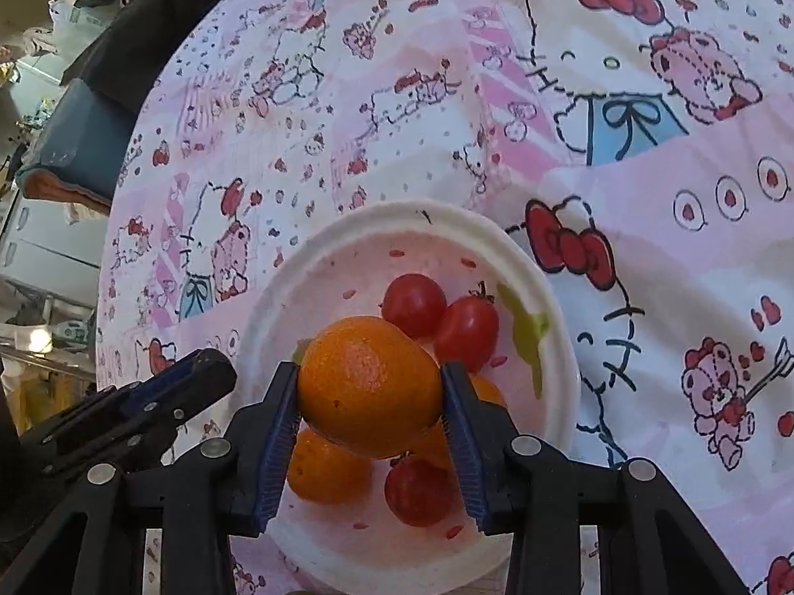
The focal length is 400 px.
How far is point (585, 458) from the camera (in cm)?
12.6
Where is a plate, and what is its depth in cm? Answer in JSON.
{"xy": [355, 548], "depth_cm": 16.7}
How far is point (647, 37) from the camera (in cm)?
14.0
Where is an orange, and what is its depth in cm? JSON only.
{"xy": [370, 393], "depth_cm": 9.8}
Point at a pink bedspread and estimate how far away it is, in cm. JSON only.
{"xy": [633, 52], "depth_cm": 14.5}
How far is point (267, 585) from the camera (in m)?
0.195
